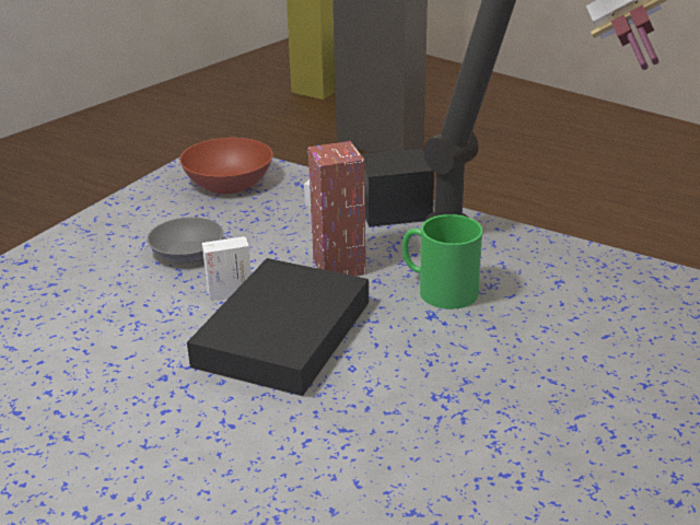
<question>Distance, the box at (280, 326) to the bowl at (184, 237)?
(1) 1.71 m
(2) 0.79 m
(3) 0.37 m</question>
<answer>(3)</answer>
<question>need distance the point at (97, 207) to the point at (243, 292)
(1) 0.31 m
(2) 0.71 m
(3) 0.47 m
(4) 0.21 m</question>
<answer>(3)</answer>
<question>From the camera, how far is the point at (395, 260)?
(1) 1.52 m
(2) 2.46 m</question>
<answer>(1)</answer>
<question>which one is more distant the box at (280, 326) or the bowl at (184, 237)
(1) the bowl
(2) the box</question>
<answer>(1)</answer>
<question>how far away is the point at (422, 158) from the camera in this shot
(1) 0.65 m
(2) 2.57 m
(3) 1.03 m
(4) 1.62 m</question>
<answer>(4)</answer>
